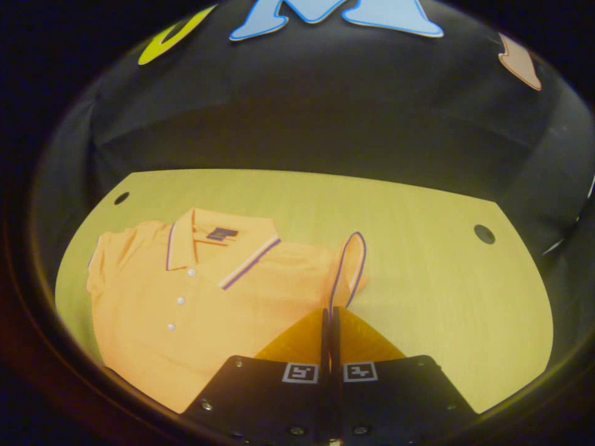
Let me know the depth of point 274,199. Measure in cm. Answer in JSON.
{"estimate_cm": 35.7}
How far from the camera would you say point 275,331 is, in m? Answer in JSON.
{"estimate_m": 0.167}
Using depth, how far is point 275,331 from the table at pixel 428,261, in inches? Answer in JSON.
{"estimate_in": 8.8}
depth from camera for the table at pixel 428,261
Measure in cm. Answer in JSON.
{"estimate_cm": 22.9}
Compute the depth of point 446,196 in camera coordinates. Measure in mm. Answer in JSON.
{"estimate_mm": 352}
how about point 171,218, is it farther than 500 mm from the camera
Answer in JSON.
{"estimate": false}
